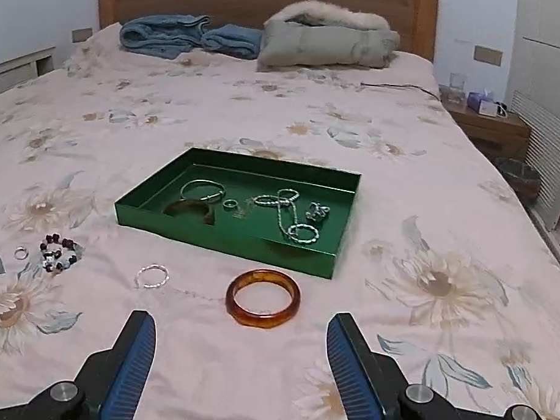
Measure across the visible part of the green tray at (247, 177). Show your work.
True span ≈ 30.4 cm
Opposite edges: (148, 178), (345, 227)
Span in pixels = √((345 − 148)² + (227 − 178)²) = 203 px
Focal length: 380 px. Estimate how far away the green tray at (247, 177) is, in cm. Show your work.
Depth = focal length × true span ÷ span in pixels = 380 × 30.4 ÷ 203 = 56.9 cm
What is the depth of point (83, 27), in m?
2.021
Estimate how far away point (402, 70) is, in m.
1.312
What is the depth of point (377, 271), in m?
0.411
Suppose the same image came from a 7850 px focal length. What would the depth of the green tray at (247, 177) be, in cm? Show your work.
Depth = focal length × true span ÷ span in pixels = 7850 × 30.4 ÷ 203 = 1175.6 cm
